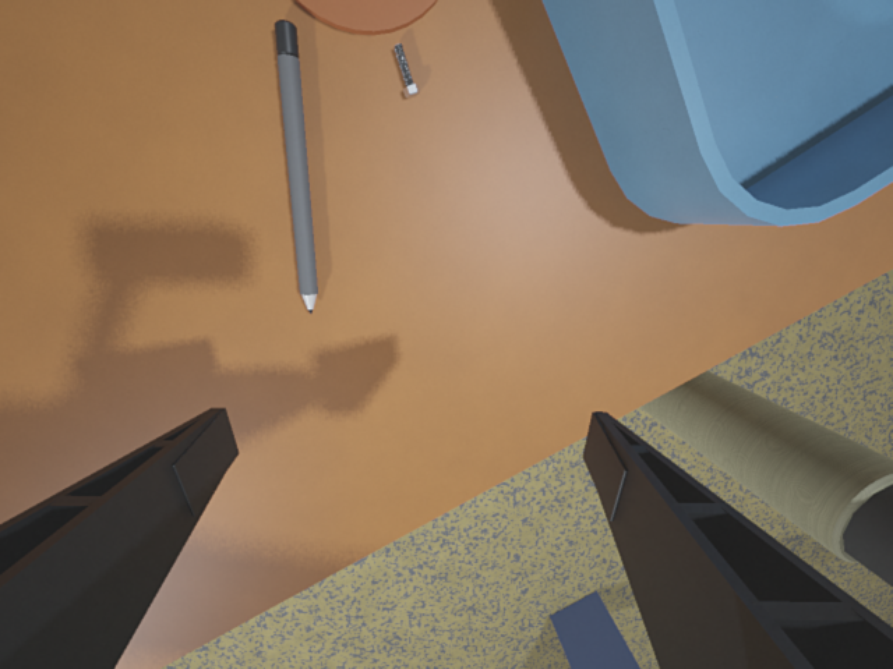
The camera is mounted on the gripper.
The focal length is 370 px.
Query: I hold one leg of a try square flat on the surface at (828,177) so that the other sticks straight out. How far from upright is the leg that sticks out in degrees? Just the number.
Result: 90
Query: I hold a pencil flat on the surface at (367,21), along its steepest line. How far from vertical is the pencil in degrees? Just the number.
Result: 90
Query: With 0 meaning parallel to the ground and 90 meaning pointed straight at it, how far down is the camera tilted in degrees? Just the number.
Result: 70
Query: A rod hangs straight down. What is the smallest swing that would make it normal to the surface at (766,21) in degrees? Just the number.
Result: 0
